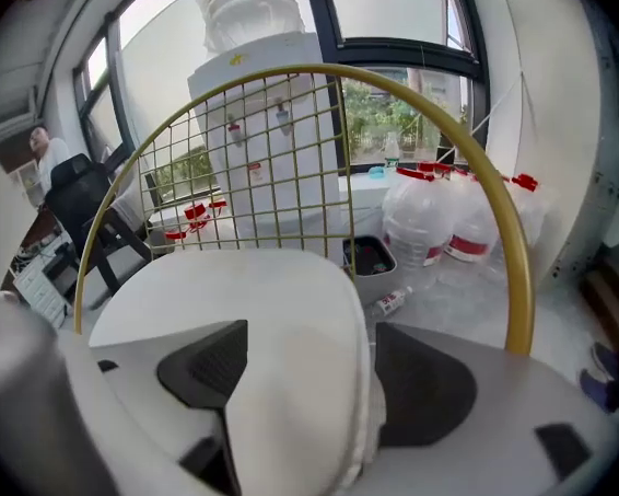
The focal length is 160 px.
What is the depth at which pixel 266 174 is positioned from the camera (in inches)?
14.80

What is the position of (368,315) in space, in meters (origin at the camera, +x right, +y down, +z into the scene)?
(0.219, 0.255, 0.576)

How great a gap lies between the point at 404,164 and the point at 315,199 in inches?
31.27

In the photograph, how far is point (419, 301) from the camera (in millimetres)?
573

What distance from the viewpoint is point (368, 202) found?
2.347 ft

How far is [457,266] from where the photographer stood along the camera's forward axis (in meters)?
0.56

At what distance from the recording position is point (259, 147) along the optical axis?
30.4 cm

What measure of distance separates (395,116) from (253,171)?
0.92 metres

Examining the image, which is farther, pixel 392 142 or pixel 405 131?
pixel 405 131

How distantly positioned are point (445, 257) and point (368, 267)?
346 millimetres

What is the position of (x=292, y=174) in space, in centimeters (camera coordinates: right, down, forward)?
(-3.7, -16.3, 34.5)

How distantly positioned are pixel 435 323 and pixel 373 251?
1.276 feet

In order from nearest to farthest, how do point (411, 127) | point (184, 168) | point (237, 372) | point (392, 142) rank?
point (237, 372) → point (392, 142) → point (411, 127) → point (184, 168)

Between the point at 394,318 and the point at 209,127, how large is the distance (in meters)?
0.78

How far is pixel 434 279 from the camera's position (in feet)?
2.00

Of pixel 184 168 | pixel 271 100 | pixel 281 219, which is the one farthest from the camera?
pixel 184 168

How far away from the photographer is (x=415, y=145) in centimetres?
81.5

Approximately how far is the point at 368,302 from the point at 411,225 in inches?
12.88

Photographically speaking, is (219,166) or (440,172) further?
(440,172)

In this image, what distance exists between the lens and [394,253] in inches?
23.99

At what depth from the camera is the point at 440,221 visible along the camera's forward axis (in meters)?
0.47

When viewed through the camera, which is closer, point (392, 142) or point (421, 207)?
point (421, 207)

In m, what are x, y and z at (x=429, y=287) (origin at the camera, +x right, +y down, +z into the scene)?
(0.510, 0.170, 0.607)
